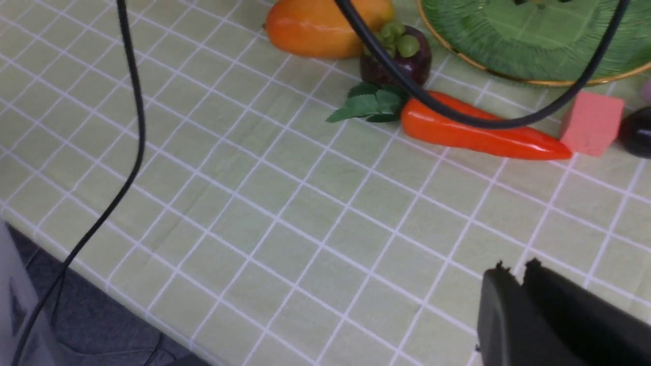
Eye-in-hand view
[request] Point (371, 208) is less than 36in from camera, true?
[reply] Yes
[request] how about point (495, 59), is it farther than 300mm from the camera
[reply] Yes
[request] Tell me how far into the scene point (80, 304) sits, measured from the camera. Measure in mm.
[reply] It's about 1323mm away.
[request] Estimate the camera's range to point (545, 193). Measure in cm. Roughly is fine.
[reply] About 38cm.
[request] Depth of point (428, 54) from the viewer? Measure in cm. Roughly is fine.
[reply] Looks like 41cm.
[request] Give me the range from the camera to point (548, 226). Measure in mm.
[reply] Around 370mm.
